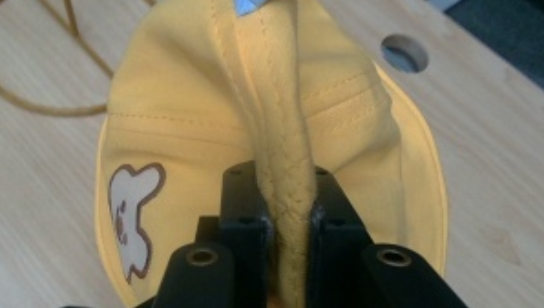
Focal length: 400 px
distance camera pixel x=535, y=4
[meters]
1.553 meters
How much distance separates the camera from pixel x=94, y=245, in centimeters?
25.6 centimeters
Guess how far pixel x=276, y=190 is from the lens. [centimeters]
9.0 centimeters
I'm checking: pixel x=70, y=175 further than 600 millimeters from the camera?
no
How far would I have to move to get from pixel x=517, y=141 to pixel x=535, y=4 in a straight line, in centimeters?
146.8 centimeters
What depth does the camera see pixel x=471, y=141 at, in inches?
14.8 inches
